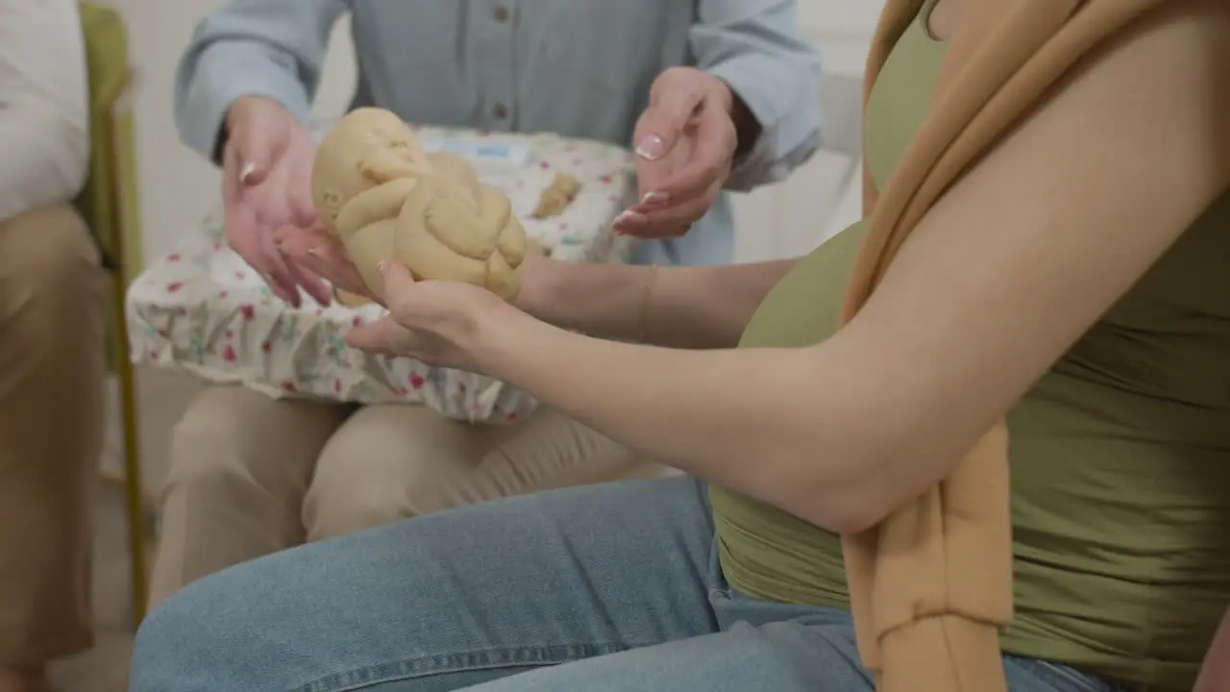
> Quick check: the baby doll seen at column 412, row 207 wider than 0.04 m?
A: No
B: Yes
B: Yes
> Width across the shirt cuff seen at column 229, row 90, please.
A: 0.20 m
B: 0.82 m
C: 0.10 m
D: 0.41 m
C: 0.10 m
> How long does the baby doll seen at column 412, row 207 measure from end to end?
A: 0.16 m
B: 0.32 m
A: 0.16 m
